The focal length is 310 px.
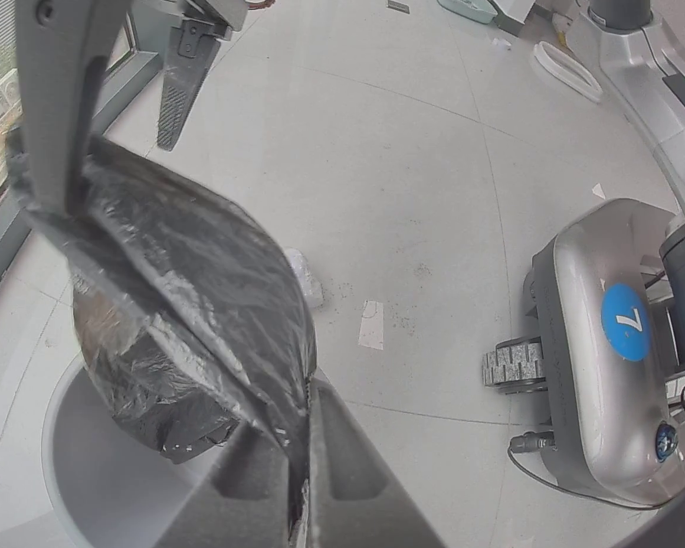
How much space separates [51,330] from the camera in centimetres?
35.9

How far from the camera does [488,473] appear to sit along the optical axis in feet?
1.541

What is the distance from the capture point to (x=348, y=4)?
3.447ft

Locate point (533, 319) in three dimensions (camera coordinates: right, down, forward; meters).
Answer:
(0.401, 0.103, 0.611)

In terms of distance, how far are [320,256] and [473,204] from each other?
399 mm

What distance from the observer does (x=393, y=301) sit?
543 millimetres

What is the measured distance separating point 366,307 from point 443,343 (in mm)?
152

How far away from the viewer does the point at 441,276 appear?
0.589 meters

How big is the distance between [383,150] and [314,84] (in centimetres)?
28.2

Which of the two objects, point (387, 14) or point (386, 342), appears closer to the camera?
point (386, 342)

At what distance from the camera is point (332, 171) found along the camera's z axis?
2.040 ft

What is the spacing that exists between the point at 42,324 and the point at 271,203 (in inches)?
18.15

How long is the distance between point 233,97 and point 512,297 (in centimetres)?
78.2

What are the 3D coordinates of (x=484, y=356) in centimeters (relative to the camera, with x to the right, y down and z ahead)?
(23.8, 14.0, 50.1)

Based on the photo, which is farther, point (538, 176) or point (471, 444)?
point (538, 176)

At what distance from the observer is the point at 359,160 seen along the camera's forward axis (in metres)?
0.652

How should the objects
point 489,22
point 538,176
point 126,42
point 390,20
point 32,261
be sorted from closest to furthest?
point 32,261, point 126,42, point 538,176, point 390,20, point 489,22

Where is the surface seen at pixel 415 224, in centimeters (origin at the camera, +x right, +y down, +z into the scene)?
(15.0, -9.8, 62.2)

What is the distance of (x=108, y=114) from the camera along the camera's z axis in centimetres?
49.8

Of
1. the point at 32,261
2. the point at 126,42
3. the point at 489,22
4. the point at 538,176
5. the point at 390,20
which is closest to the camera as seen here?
the point at 32,261

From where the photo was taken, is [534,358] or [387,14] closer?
[534,358]

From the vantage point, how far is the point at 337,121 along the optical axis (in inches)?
27.13

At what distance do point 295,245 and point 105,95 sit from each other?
56.5 cm
